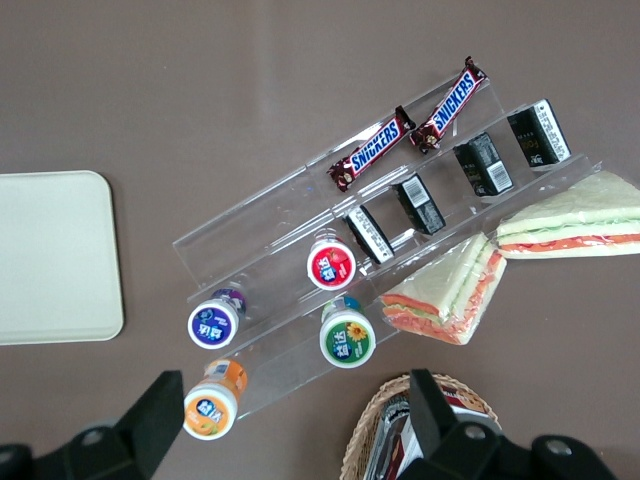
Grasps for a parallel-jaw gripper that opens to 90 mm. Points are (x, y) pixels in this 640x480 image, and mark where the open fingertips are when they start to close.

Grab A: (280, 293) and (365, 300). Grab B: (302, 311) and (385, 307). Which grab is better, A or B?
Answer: B

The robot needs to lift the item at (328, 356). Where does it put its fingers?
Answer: [[311, 337], [381, 326]]

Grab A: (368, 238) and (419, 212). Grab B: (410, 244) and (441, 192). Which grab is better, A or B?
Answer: B

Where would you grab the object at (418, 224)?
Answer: [[400, 217], [434, 195]]

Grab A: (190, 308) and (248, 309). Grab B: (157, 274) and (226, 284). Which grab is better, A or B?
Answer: A

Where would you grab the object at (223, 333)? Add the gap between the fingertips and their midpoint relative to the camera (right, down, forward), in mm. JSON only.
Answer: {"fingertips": [[195, 297], [243, 338]], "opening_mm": 76, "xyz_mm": [-128, 94, 469]}

